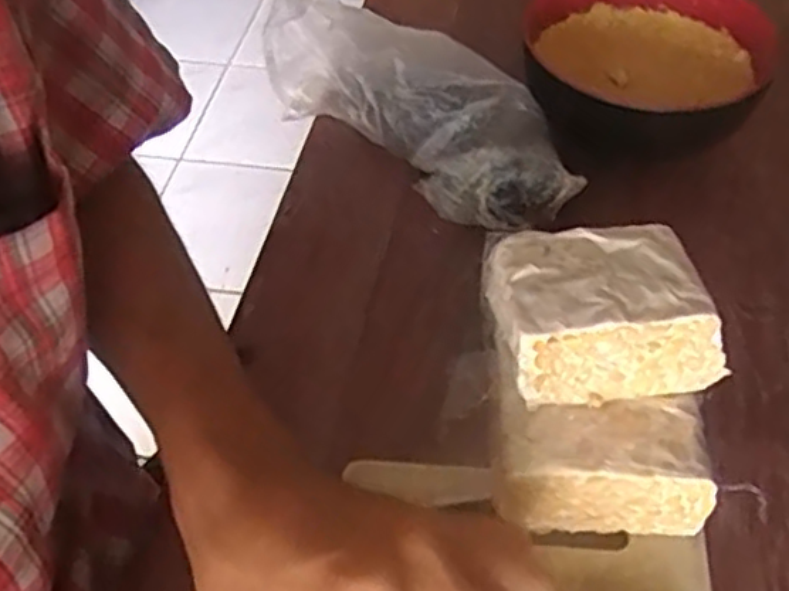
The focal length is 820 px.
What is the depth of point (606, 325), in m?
0.310
